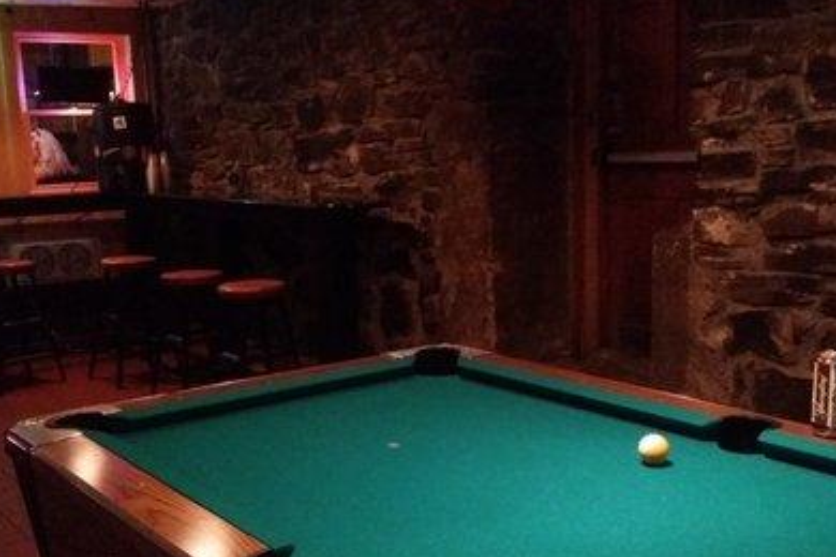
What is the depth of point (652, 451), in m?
1.897
